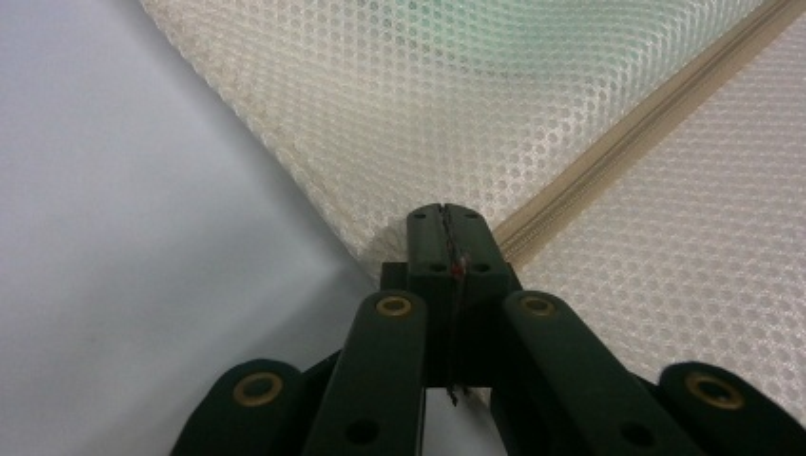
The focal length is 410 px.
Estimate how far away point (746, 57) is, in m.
0.16
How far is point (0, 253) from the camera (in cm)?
10.1
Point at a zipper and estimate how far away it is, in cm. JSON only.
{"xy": [628, 133], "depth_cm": 13.0}
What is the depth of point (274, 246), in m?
0.11
